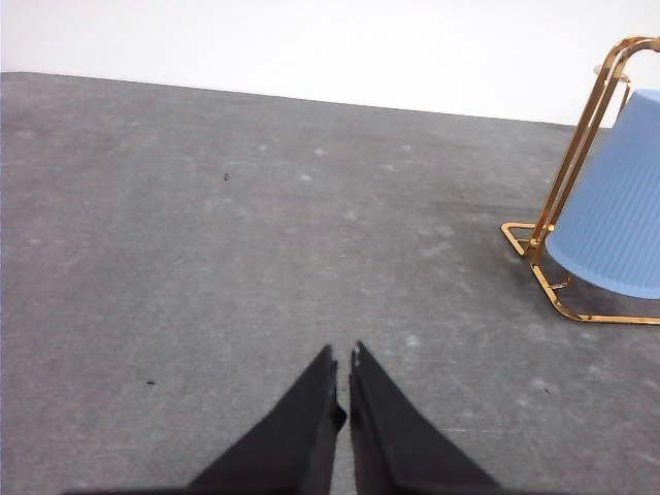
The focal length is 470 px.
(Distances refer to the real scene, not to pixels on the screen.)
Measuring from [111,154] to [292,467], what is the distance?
468 mm

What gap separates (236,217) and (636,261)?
0.952 ft

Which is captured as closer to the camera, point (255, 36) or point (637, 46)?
point (637, 46)

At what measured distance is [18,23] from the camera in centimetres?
62.1

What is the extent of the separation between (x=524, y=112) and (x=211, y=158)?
1.596ft

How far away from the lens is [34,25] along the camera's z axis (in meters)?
0.62

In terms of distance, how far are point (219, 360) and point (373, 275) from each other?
132 mm

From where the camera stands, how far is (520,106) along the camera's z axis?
28.05 inches

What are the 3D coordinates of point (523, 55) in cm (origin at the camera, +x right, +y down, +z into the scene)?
(25.6, -27.3, 67.0)

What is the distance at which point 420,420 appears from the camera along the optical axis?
8.7 cm

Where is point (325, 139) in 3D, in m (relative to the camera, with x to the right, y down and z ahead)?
(-0.022, -0.130, 0.567)

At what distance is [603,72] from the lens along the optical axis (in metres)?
0.30

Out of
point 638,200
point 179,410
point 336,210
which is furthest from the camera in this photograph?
point 336,210

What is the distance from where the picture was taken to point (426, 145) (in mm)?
589

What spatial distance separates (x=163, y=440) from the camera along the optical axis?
0.22 meters

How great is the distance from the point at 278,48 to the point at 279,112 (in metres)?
0.10

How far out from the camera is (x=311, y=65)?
2.191ft

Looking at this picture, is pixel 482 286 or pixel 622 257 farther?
pixel 482 286

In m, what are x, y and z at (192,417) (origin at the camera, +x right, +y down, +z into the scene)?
(-0.075, 0.084, 0.232)

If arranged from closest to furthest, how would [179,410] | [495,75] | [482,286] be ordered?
[179,410] → [482,286] → [495,75]

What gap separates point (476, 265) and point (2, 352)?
1.043 feet

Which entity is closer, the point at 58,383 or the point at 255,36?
the point at 58,383

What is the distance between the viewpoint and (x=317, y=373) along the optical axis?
0.11 meters
